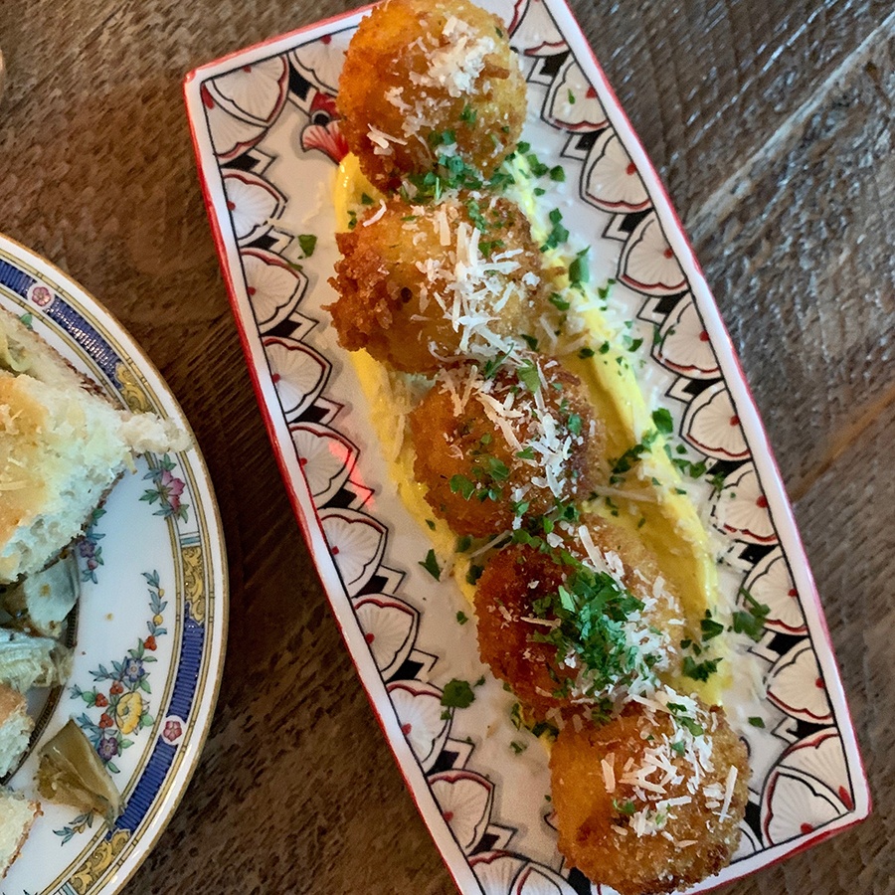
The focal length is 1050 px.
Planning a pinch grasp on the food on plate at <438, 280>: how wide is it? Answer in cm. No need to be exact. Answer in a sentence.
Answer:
Side to side, the width of the food on plate at <438, 280> is about 5 cm.
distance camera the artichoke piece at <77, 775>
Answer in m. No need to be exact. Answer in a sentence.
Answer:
The artichoke piece at <77, 775> is at a depth of 0.25 m.
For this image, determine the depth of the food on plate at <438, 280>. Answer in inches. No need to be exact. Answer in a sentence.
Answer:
The z-distance from the camera to the food on plate at <438, 280> is 9 in.
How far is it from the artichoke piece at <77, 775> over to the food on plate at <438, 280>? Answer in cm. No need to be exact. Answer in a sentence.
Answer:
The estimated distance from the food on plate at <438, 280> to the artichoke piece at <77, 775> is 14 cm.
